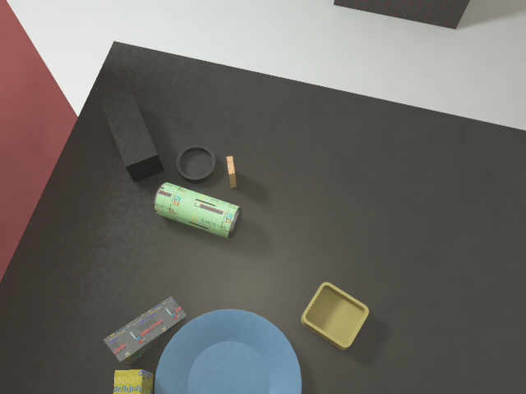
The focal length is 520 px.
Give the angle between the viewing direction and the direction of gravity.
23°.
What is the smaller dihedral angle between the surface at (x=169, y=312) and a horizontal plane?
26°.
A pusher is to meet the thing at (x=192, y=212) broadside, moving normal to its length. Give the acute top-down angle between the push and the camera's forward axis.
20°.
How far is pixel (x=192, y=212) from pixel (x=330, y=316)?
26.3 cm.
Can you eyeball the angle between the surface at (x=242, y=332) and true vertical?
70°.
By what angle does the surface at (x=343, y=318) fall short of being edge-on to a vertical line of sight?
90°.
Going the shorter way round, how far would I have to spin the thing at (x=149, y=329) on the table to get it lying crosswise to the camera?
42°.
